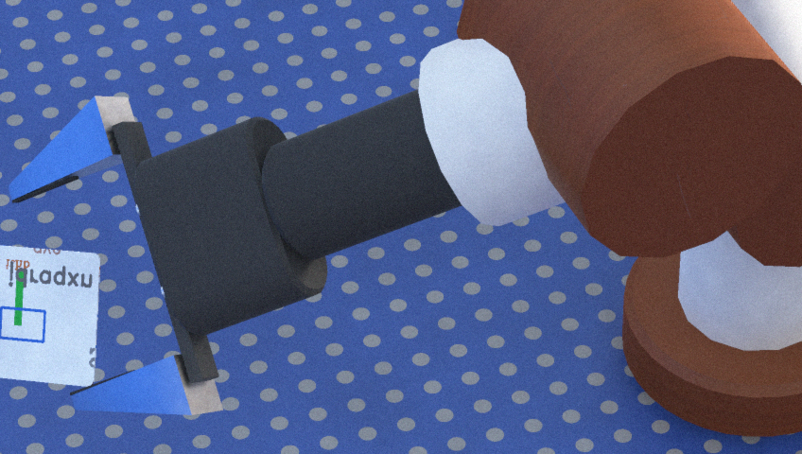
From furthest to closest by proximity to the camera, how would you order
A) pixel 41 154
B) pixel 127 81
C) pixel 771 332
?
1. pixel 127 81
2. pixel 771 332
3. pixel 41 154

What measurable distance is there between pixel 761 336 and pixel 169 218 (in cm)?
34.4

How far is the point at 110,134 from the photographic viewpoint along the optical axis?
1242 mm

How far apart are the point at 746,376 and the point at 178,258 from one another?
33.4 cm

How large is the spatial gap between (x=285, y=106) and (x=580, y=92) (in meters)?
0.528

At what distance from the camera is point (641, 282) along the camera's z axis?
1483 millimetres

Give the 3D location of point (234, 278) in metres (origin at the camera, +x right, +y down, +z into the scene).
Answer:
(-0.065, 0.020, 1.211)

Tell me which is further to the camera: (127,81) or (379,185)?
(127,81)

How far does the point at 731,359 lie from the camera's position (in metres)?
1.447

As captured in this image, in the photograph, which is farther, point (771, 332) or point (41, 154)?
point (771, 332)

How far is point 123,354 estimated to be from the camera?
4.935ft

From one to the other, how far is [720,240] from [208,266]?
293 millimetres

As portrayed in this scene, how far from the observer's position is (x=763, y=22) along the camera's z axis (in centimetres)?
129.8

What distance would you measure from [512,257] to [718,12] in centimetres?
43.3

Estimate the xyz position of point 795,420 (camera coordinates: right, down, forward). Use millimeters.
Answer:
(183, 90, 1449)

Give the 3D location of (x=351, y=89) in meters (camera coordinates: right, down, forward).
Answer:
(-0.026, -0.072, 1.636)

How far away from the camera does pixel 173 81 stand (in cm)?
164.3

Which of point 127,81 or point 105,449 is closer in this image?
point 105,449

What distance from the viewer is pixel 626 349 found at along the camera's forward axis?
1.485m

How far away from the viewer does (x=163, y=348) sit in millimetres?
1506

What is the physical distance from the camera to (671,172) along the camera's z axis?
1129 mm

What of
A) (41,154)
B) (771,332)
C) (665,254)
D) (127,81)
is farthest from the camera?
(127,81)

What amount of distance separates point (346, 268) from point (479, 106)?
40.2 cm
